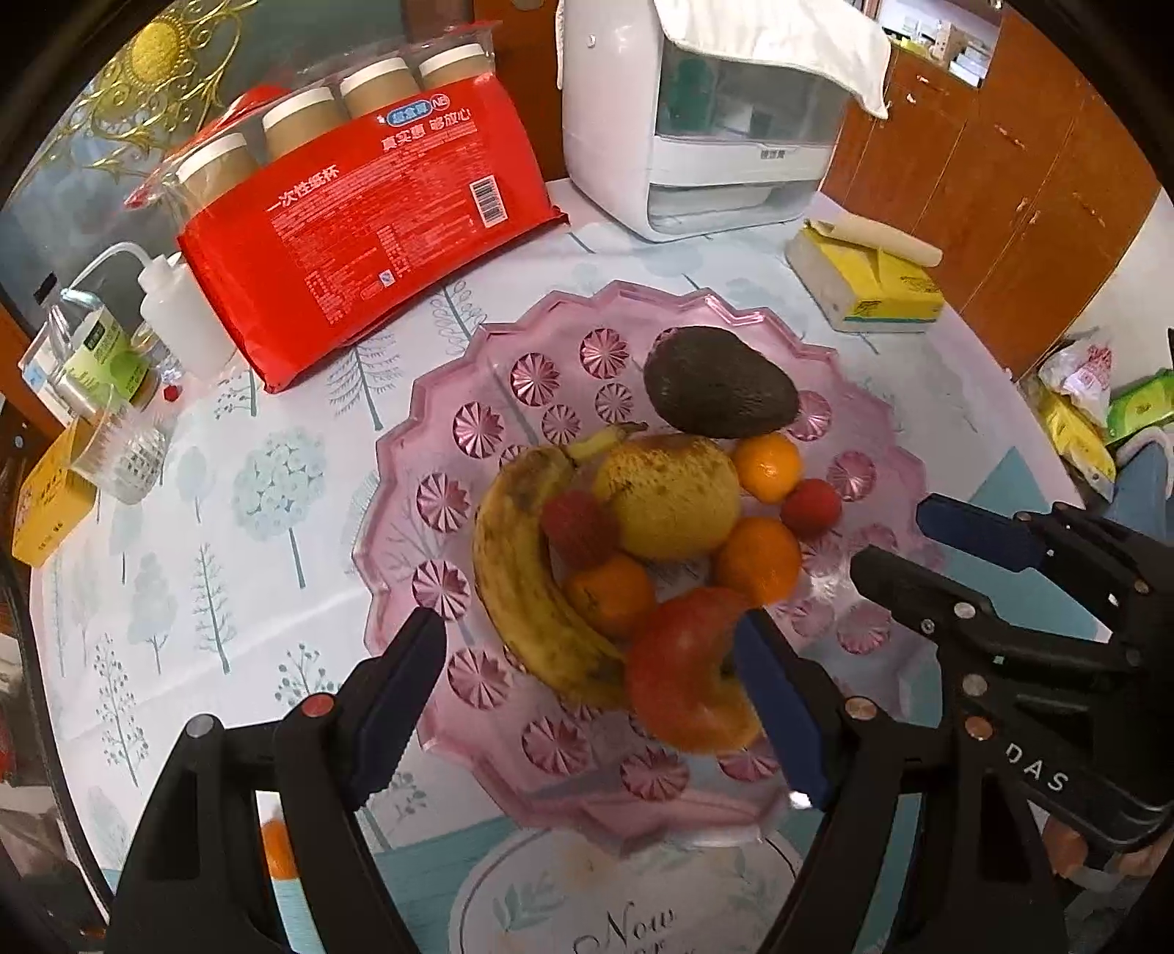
the red apple at column 682, row 671 or the banana at column 517, row 580 farther away: The banana
less depth (the dark avocado at column 719, row 383 vs the white appliance at column 704, row 139): The dark avocado
the speckled pear at column 668, row 495 z-depth: 8 inches
